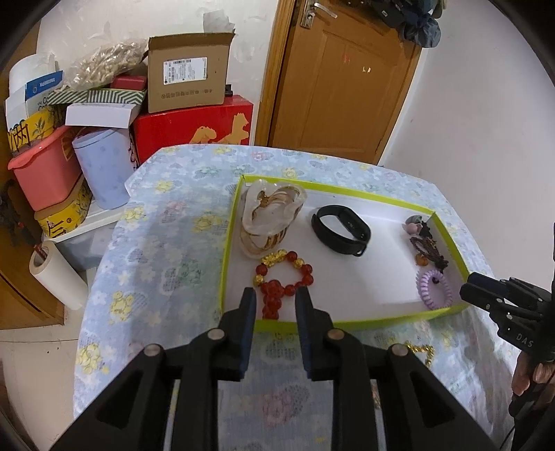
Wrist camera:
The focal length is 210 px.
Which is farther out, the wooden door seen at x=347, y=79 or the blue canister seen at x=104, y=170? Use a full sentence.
In this photo, of the wooden door seen at x=347, y=79 and the blue canister seen at x=104, y=170, the more distant one is the wooden door.
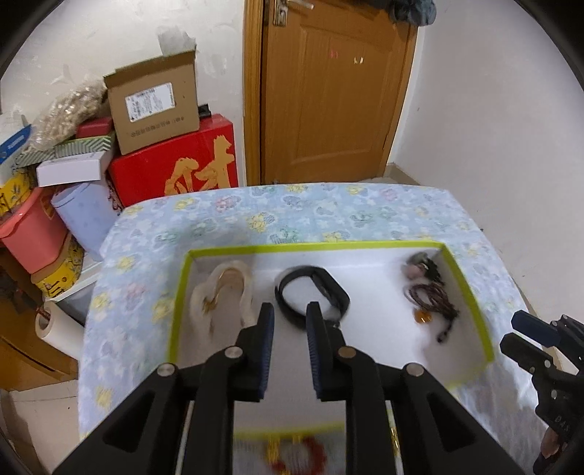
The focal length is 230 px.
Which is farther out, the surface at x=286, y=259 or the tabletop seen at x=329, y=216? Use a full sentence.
In this photo, of the surface at x=286, y=259 and the tabletop seen at x=329, y=216, the more distant one is the tabletop seen at x=329, y=216.
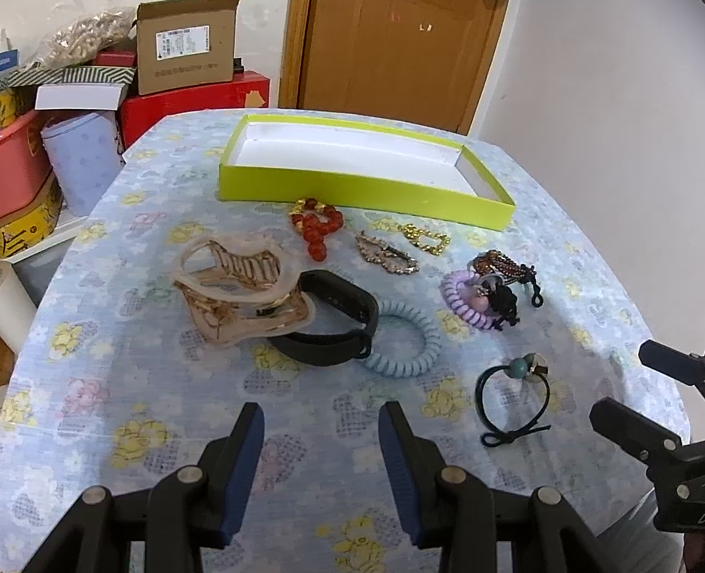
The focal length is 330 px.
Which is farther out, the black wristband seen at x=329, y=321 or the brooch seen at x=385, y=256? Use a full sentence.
In this photo, of the black wristband seen at x=329, y=321 and the brooch seen at x=385, y=256, the more distant one is the brooch.
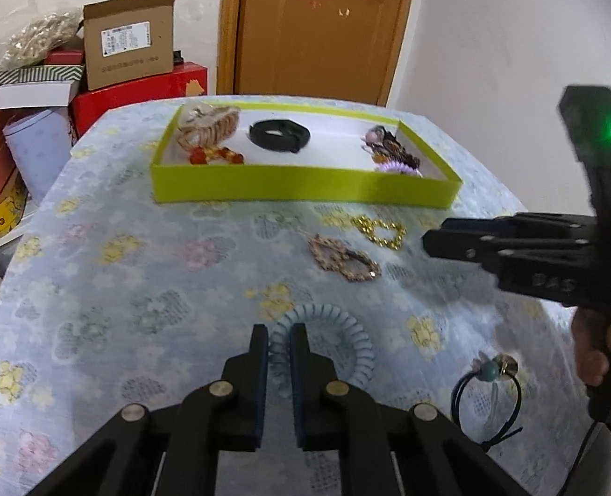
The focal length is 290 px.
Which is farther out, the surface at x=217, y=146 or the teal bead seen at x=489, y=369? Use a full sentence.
In this photo, of the surface at x=217, y=146 and the teal bead seen at x=489, y=369, the more distant one is the surface at x=217, y=146.
